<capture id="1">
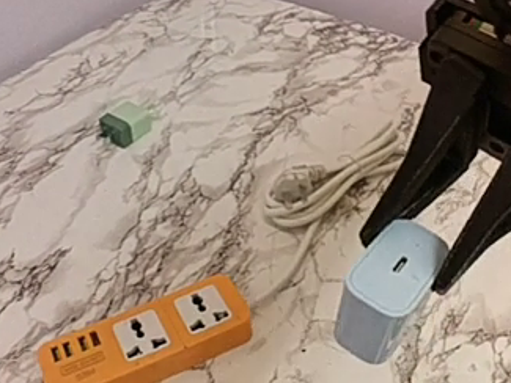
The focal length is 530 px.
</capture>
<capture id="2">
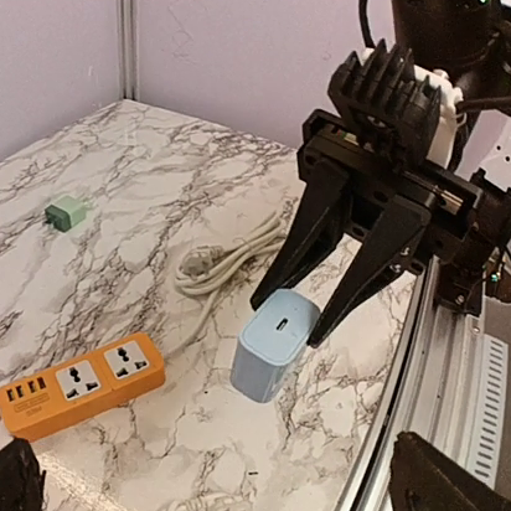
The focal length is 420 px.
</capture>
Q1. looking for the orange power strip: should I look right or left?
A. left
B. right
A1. A

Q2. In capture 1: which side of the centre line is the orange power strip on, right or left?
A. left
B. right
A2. A

